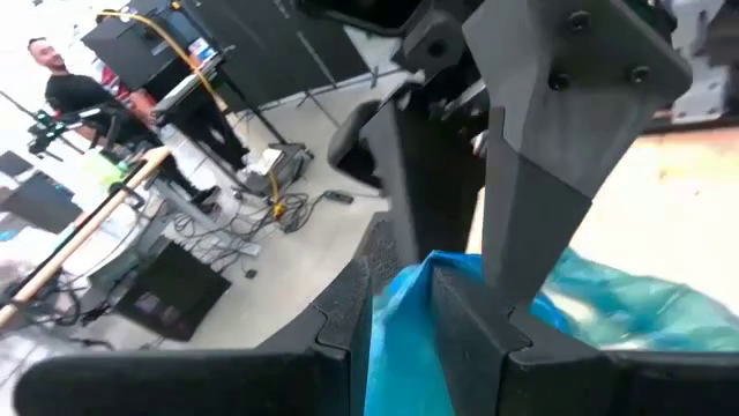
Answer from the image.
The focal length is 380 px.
**What distance is point [269, 303] from the camera at (meters)? Just the number.**
2.13

**What's the camera depth reading for point [245, 62] (meters)? Just the number.**
3.75

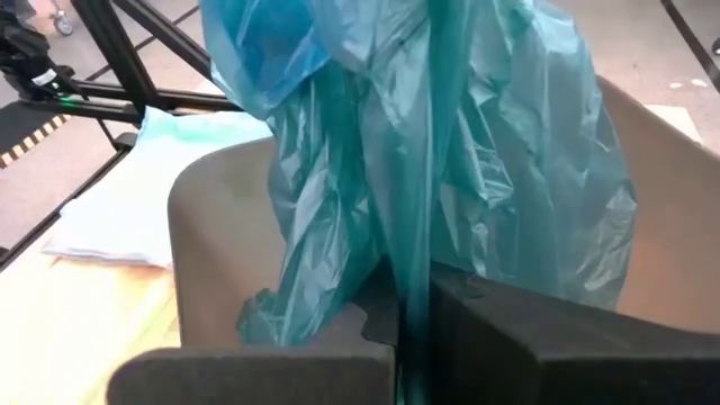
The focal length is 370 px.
**What distance is point [56, 223] from the camera at (meters)? Just the number.**
0.45

**What's the camera depth reading for point [207, 146] (meters)? Just the number.**
0.51

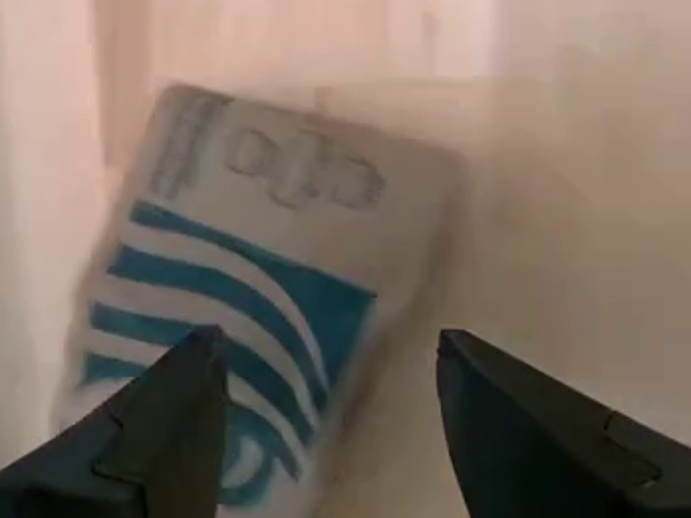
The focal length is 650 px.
**What distance is point [332, 225] from the camera at (meters)? Just the number.**
0.11

**What's the camera depth reading for point [110, 419] (meters)? Just the number.**
0.07

